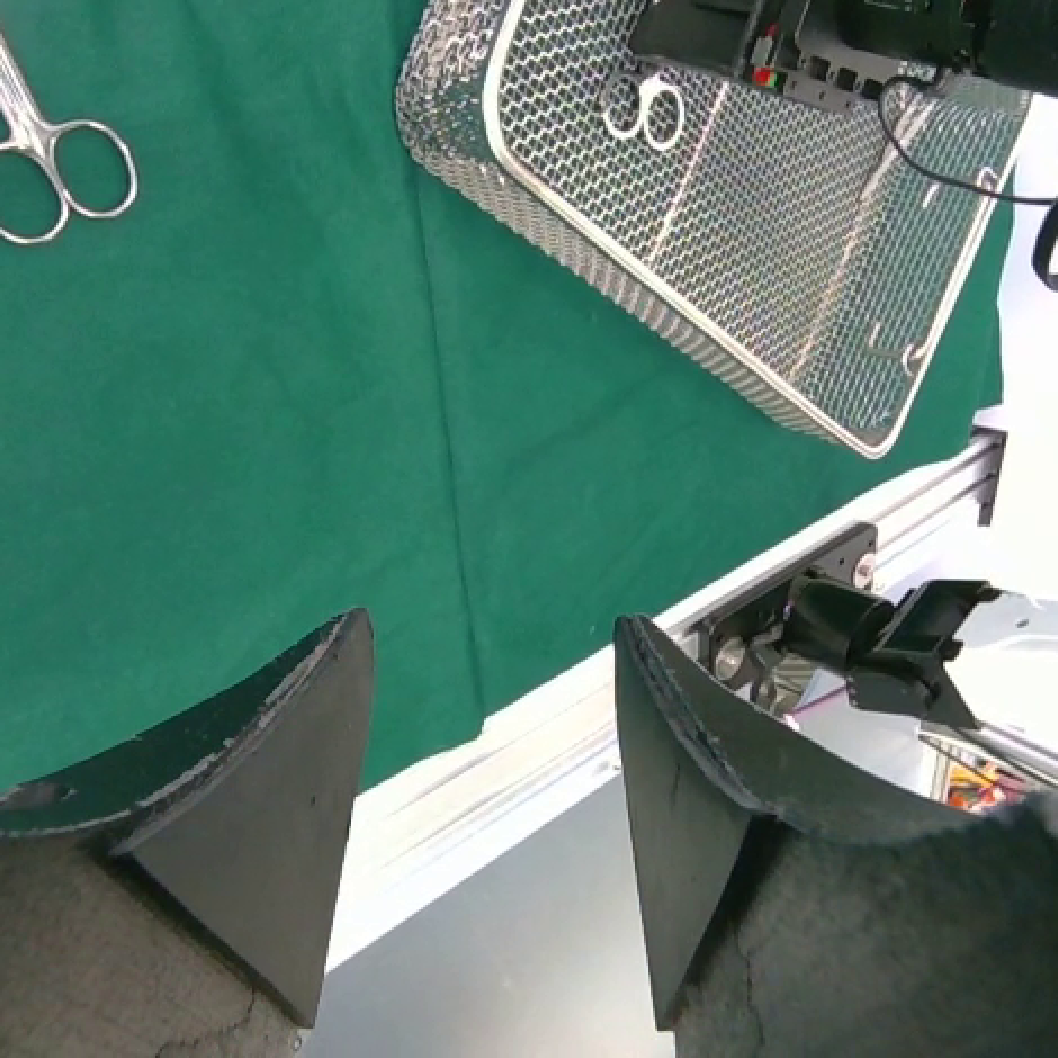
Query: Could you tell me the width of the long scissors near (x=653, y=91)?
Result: Around 29 mm across.
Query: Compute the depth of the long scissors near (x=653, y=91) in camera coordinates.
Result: Close to 408 mm.
